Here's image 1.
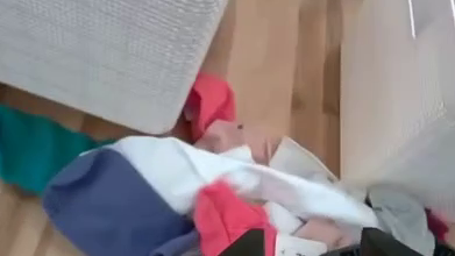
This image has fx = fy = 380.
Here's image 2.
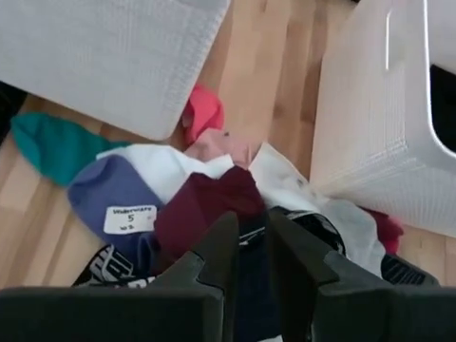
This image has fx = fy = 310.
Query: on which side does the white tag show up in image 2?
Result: left
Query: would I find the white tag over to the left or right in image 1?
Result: right
